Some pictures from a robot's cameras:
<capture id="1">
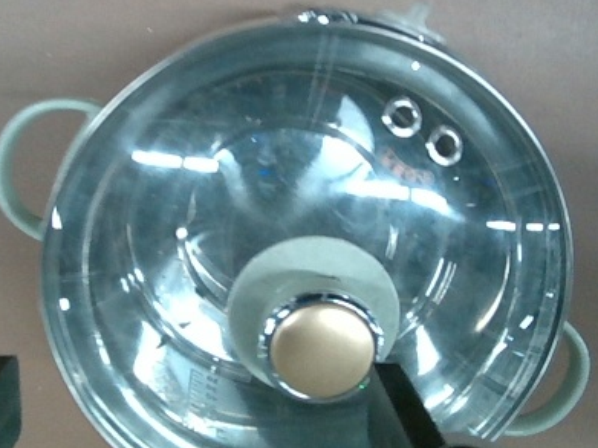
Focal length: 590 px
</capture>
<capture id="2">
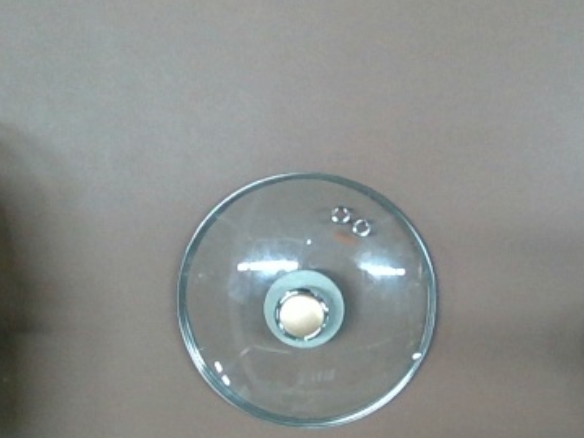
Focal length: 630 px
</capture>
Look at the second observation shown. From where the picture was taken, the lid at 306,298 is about 53.7 cm away.
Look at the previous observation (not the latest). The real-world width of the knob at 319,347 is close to 3.7 cm.
